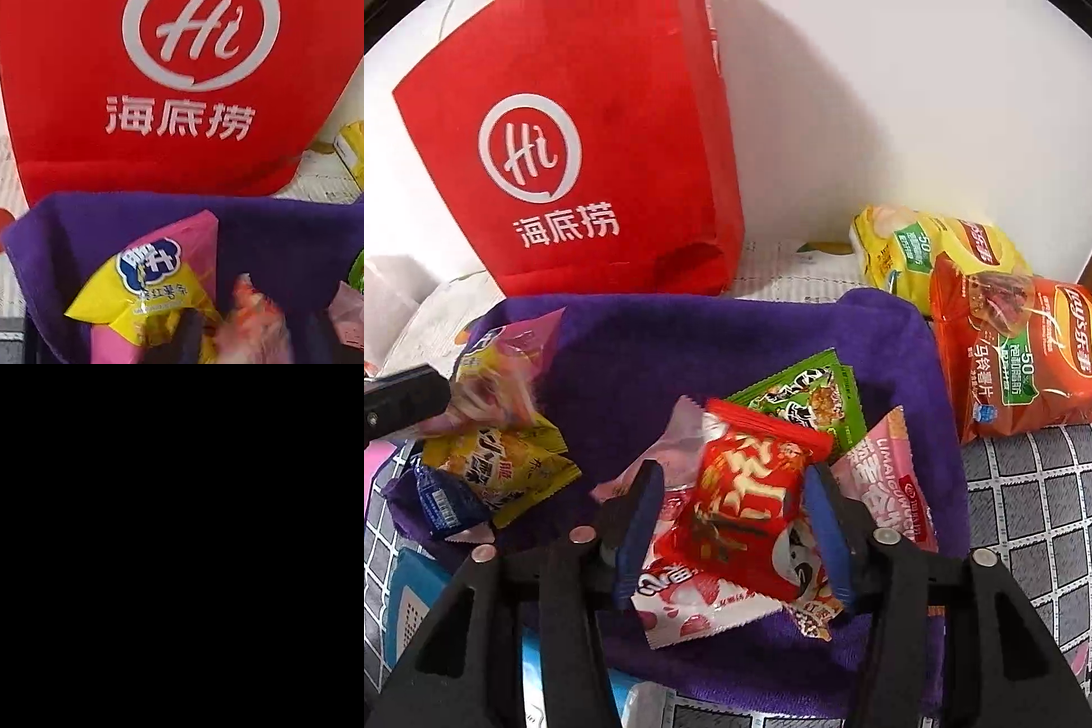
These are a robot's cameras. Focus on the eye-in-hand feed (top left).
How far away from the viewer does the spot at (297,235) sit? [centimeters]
About 25.5 centimeters.

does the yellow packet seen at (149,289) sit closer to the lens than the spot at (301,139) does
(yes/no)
yes

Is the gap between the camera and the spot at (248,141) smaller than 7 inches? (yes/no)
no

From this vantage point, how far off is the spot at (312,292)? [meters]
0.230 meters, roughly.

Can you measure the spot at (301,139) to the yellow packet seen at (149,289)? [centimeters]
Approximately 16.5 centimeters.

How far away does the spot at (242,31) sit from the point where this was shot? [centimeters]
I'd estimate 17.7 centimeters.

